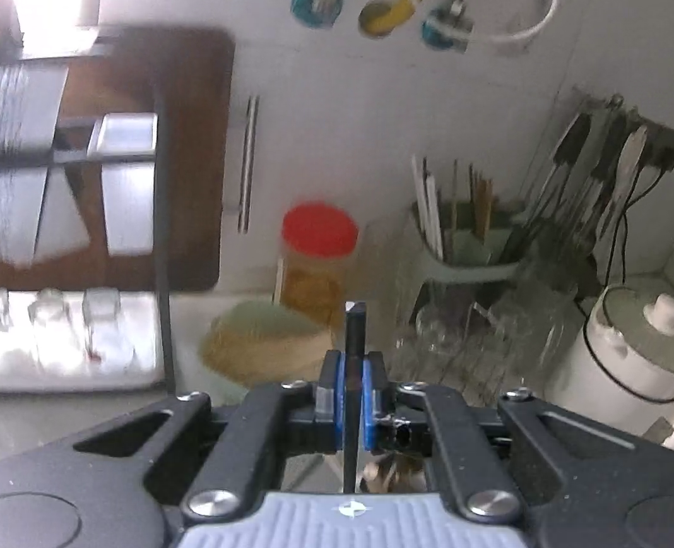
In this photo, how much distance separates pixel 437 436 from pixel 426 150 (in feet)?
1.839

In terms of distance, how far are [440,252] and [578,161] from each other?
26.2cm

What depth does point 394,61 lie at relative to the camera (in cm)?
51.0

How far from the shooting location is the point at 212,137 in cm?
47.1

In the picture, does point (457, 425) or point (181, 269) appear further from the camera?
point (181, 269)

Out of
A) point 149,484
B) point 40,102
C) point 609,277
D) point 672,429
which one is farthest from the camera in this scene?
point 609,277

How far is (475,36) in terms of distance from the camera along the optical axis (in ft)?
1.306

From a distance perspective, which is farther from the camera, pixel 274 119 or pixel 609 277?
pixel 609 277

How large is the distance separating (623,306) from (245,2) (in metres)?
0.557

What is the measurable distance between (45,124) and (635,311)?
0.638m

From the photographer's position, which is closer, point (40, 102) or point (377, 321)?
point (40, 102)

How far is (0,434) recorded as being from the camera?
397mm

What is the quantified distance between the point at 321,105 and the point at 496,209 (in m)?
0.299

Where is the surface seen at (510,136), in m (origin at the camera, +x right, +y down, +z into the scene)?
(0.246, -0.194, 0.623)

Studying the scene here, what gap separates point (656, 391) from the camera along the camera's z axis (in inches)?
17.56

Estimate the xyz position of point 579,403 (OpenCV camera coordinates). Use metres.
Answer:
(0.298, 0.163, 0.517)

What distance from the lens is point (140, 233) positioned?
1.272 ft

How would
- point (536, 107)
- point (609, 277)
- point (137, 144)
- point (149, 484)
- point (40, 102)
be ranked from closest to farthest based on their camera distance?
point (149, 484) → point (40, 102) → point (137, 144) → point (536, 107) → point (609, 277)

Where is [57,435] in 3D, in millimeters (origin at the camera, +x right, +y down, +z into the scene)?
(-300, 175, 422)

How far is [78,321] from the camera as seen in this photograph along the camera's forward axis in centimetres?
47.4

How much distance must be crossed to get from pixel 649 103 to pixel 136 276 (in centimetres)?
83.9

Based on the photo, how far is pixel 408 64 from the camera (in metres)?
0.518

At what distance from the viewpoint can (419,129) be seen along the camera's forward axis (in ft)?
1.892
